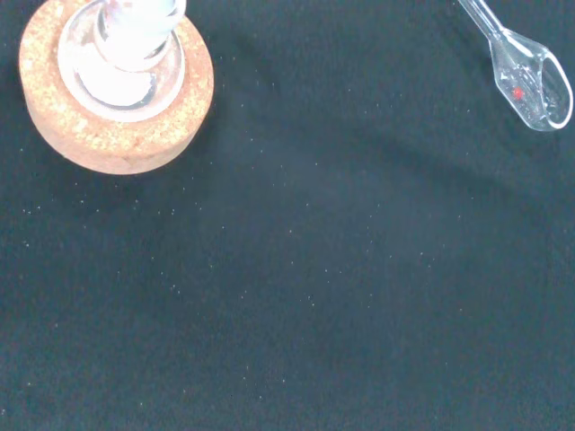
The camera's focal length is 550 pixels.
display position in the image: not in view
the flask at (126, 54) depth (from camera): 21.8 cm
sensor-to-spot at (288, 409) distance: 25.9 cm
